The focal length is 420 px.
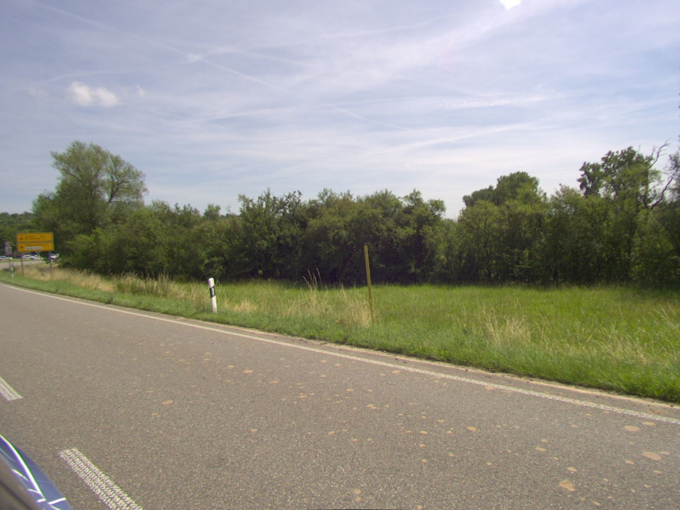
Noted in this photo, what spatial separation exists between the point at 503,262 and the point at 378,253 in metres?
7.90

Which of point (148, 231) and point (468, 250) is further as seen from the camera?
point (148, 231)

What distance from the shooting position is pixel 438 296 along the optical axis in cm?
1937

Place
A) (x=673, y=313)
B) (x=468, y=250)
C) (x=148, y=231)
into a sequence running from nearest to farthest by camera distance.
1. (x=673, y=313)
2. (x=468, y=250)
3. (x=148, y=231)

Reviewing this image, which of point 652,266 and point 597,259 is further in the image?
point 597,259

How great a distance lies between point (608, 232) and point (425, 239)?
986 cm

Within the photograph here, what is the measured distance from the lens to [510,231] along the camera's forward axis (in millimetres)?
24253

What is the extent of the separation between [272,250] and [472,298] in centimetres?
1622

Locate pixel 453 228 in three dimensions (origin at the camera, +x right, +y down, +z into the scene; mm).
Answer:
(7311, -1696, 26895)

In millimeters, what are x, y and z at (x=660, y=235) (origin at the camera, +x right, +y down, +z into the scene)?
(15698, -919, 20054)

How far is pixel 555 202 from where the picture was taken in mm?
22999

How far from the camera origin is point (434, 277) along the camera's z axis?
1048 inches

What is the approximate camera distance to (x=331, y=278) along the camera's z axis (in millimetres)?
28604

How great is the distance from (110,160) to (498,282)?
50.7 meters

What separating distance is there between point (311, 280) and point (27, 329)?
2036cm

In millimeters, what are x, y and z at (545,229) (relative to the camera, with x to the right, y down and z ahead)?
(11372, -1373, 22974)

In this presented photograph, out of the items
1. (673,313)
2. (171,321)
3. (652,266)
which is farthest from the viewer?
(652,266)

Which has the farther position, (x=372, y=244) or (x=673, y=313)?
(x=372, y=244)

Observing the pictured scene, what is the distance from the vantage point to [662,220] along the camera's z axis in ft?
63.7

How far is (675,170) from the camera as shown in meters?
19.5

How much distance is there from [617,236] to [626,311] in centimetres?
917

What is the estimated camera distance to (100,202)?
54421 millimetres

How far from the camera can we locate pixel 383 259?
2819 cm
